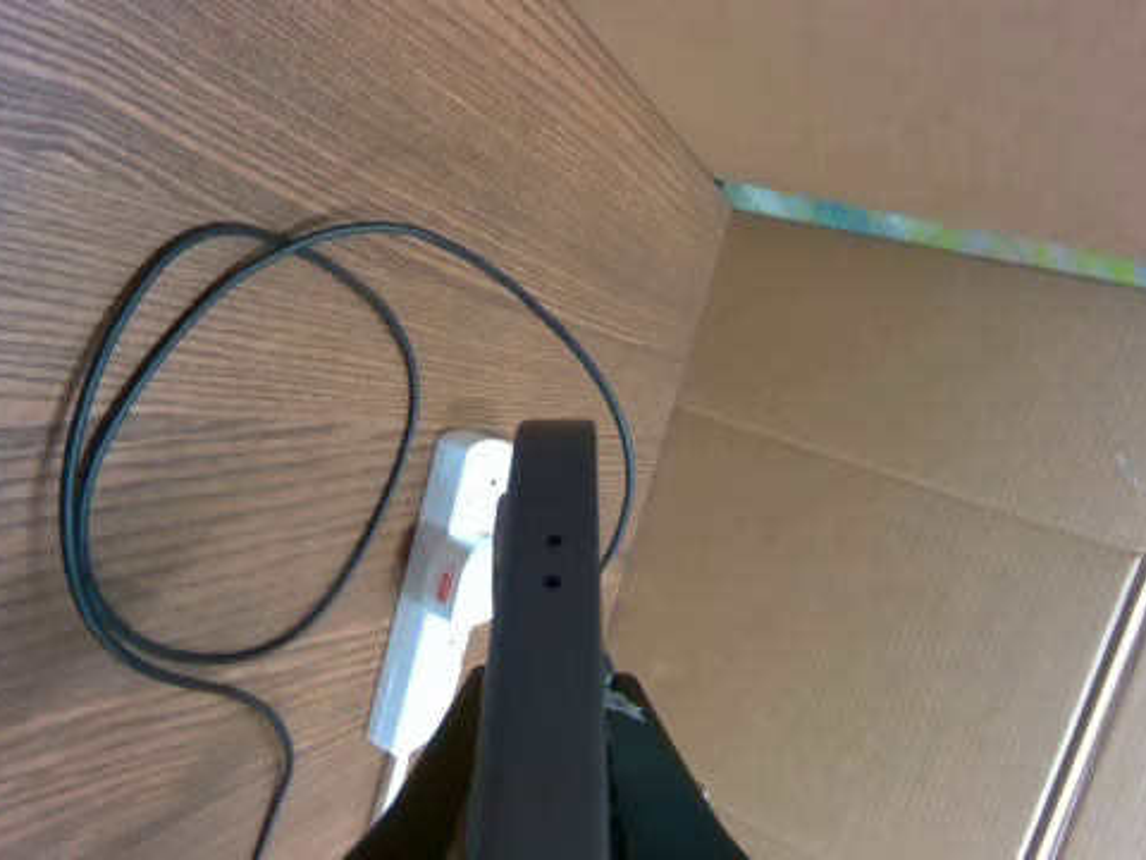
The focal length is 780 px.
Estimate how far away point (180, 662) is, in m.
0.340
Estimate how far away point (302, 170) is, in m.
0.320
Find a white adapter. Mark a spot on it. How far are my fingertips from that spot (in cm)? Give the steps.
Where the fingertips would meet: at (555, 706), depth ~ 9.5 cm
White adapter: at (447, 586), depth ~ 44.1 cm
Ahead = object depth - fingertip depth = 44.1 - 9.5 = 34.6 cm
Right of the fingertips ~ -6.5 cm
Down from the fingertips ~ 5.4 cm
Distance = sqrt(ahead**2 + right**2 + down**2) = sqrt(34.6**2 + (-6.5)**2 + 5.4**2) = 35.6 cm
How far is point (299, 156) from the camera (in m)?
0.317
